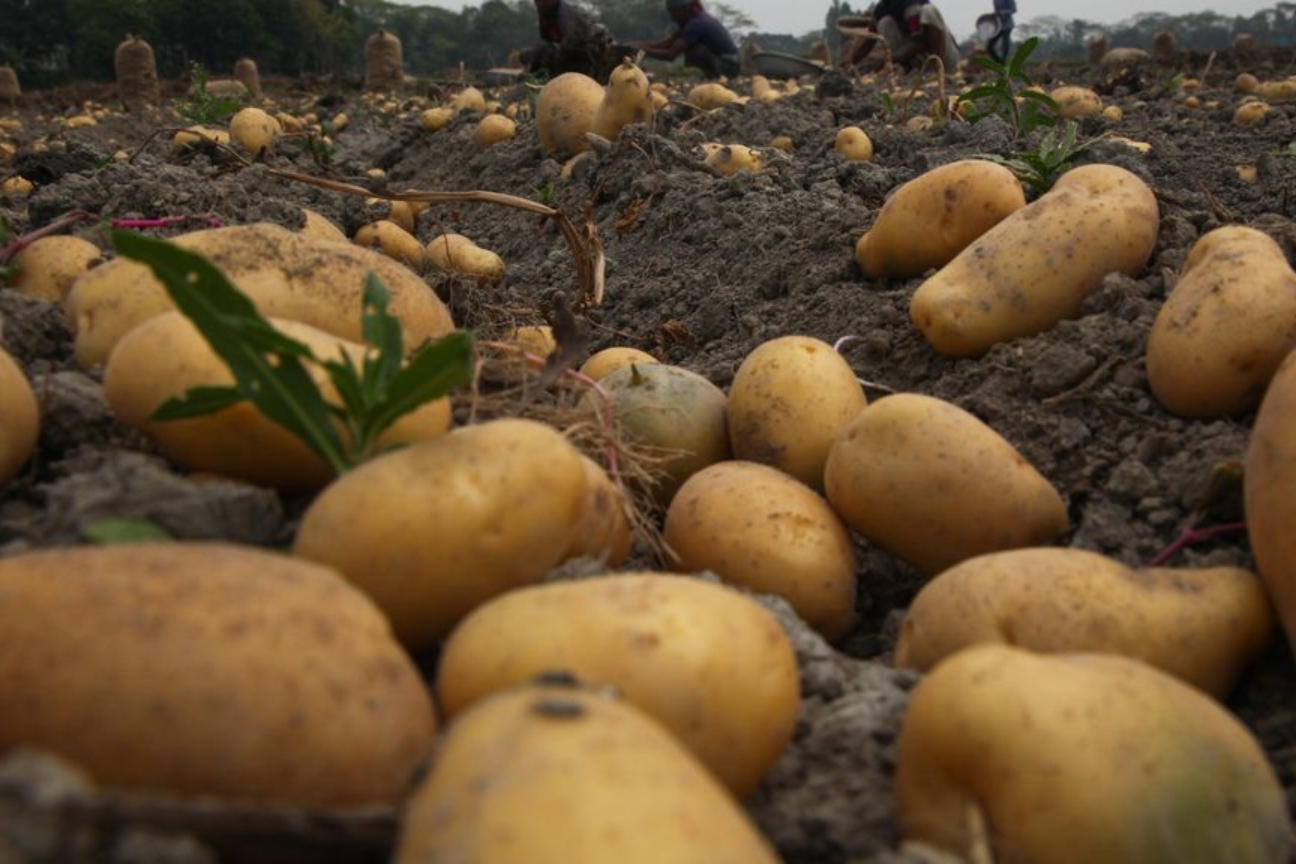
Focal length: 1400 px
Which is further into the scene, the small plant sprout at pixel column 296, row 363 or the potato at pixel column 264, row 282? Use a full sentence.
Between the small plant sprout at pixel column 296, row 363 and the potato at pixel column 264, row 282, the more distant from the lens is the potato.
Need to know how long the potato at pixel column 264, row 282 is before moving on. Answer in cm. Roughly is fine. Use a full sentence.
The estimated length of the potato at pixel column 264, row 282 is 10 cm.
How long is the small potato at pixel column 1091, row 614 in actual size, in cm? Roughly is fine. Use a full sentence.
The true length of the small potato at pixel column 1091, row 614, not its pixel size, is 9 cm.
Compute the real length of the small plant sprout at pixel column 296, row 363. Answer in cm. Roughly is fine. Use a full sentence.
Taking its longest dimension, the small plant sprout at pixel column 296, row 363 measures about 8 cm.
